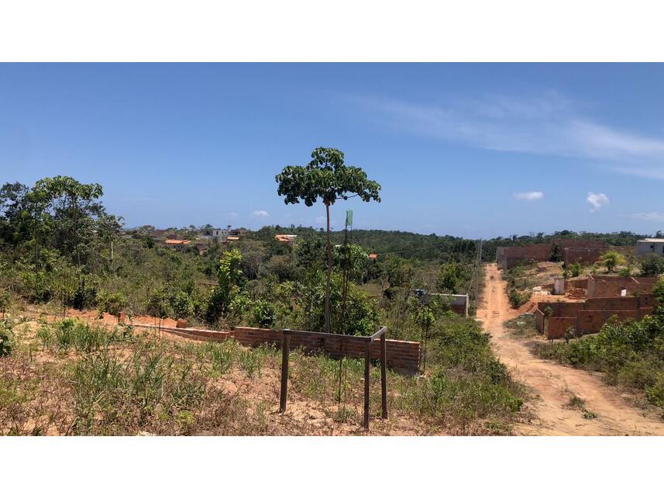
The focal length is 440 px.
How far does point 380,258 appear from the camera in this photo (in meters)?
33.6

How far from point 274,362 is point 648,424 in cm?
565

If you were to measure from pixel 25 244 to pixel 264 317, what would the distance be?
10.8m

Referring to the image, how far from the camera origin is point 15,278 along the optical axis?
10.8m

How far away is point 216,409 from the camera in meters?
4.20

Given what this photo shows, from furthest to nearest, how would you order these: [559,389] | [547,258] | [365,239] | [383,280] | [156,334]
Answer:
[365,239], [547,258], [383,280], [559,389], [156,334]

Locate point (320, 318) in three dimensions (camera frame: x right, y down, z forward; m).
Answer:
(-0.25, 1.48, 9.48)

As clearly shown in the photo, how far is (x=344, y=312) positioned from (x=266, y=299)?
3942 mm

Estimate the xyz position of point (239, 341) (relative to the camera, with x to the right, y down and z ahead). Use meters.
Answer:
(-1.76, 1.74, 8.37)

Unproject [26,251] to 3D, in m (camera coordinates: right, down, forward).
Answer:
(-10.48, 0.05, 15.13)

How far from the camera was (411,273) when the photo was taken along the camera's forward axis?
70.2 ft

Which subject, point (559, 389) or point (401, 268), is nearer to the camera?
point (559, 389)

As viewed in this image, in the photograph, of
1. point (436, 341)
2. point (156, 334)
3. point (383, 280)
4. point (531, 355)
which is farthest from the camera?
point (383, 280)

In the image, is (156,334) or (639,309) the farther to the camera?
(639,309)

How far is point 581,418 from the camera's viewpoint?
22.2 feet

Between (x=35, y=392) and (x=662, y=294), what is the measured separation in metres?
15.9

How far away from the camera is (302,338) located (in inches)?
311

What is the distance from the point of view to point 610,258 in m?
29.4

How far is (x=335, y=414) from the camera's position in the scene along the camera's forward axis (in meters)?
4.73

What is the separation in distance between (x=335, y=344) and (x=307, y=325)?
1948 millimetres

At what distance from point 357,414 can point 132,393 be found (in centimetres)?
229

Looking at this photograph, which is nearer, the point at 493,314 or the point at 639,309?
the point at 639,309

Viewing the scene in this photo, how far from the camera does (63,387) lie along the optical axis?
14.3 feet
